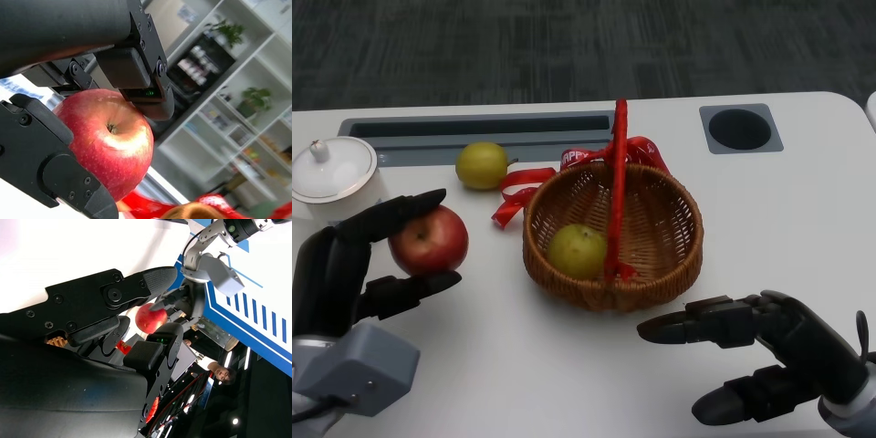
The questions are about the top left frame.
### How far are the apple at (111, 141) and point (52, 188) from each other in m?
0.05

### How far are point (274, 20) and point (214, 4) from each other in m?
0.75

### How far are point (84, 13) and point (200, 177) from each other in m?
4.00

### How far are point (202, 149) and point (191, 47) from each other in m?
1.46

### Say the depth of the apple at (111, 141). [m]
0.14

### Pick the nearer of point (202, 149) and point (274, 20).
point (274, 20)

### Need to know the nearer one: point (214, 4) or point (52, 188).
point (52, 188)

